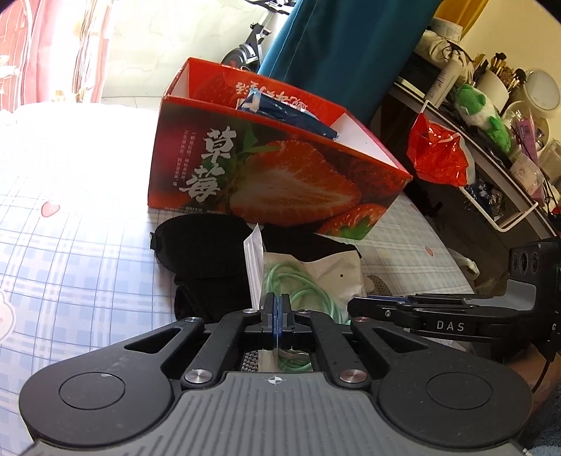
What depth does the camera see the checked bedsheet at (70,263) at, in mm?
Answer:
183 millimeters from the camera.
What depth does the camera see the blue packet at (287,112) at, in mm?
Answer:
303 millimeters from the camera.
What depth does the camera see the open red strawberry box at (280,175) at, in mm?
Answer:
270 millimeters from the camera.
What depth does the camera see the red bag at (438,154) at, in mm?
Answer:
454 millimeters from the camera.
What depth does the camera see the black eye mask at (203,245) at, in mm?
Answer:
244 millimeters from the camera.
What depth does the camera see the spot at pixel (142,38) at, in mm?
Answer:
1258 millimeters from the camera.
